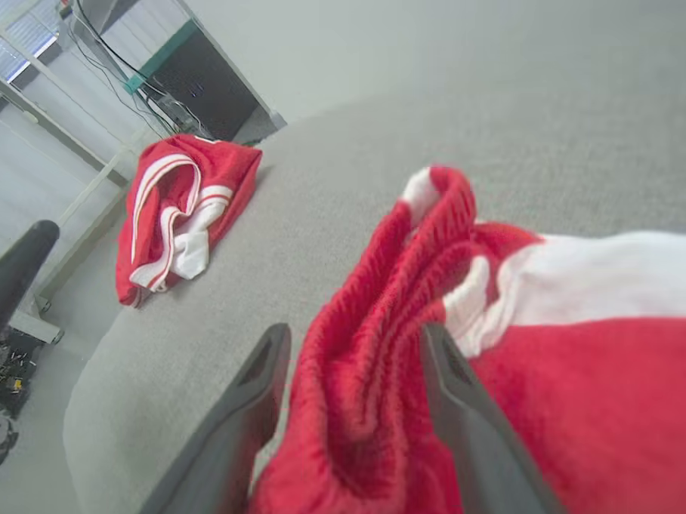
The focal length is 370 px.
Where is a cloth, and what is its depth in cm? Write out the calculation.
Position in the image: (193, 187)
Opposite edges: (171, 285), (202, 138)
Apparent size = sqrt((202 - 171)**2 + (285 - 138)**2) = 150 px
Real size ~ 15.5 cm
Depth = focal length * real size / apparent size = 370 * 15.5 / 150 = 38.2 cm
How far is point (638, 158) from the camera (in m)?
0.16
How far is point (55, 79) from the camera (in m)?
2.44
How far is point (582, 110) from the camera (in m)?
0.19
